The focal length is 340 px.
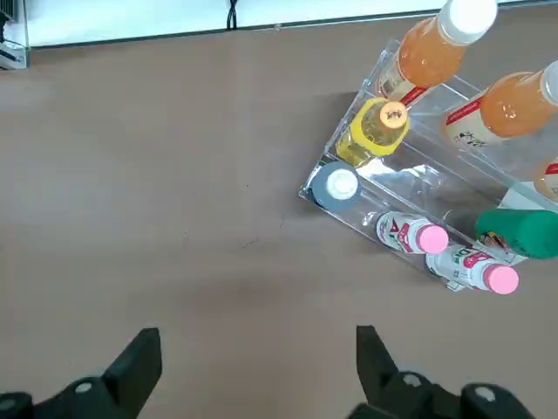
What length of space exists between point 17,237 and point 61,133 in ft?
0.756

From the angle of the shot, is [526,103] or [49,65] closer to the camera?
[526,103]

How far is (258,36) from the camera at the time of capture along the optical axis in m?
0.652

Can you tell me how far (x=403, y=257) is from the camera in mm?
651

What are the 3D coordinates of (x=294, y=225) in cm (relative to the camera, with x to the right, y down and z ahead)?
(2.7, 2.8, 65.8)

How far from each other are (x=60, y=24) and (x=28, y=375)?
71.5 cm

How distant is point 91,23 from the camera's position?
26.19 inches

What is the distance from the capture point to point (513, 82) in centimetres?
31.9

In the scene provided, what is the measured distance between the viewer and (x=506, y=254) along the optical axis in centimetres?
51.3

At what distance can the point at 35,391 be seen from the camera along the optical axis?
27.11 inches

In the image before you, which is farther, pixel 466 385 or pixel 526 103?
pixel 466 385

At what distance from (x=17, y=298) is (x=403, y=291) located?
77.7 centimetres

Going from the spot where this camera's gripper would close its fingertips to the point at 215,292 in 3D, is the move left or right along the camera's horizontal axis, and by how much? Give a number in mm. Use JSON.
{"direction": "left", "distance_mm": 119}

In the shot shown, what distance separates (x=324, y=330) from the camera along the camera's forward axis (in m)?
0.662

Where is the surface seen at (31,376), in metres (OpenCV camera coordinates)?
(-0.509, 0.340, 0.688)

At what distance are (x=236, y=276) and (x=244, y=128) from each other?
0.948 feet

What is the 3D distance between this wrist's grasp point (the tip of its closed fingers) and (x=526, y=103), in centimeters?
31.5

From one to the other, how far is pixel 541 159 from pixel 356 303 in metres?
0.383

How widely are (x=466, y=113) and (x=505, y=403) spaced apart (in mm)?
373

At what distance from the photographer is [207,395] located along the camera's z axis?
2.210 feet

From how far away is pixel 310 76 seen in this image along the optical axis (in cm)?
64.9

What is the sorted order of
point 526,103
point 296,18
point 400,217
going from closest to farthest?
point 526,103 → point 400,217 → point 296,18

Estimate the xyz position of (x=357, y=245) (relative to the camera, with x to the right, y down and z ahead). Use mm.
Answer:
(149, 67, 655)

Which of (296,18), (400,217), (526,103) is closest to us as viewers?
(526,103)

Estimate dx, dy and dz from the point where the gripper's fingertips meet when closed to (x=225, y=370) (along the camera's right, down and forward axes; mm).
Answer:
(-101, 264, 516)

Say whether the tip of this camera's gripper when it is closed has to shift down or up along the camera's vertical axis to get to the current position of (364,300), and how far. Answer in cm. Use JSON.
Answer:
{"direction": "down", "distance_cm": 12.0}
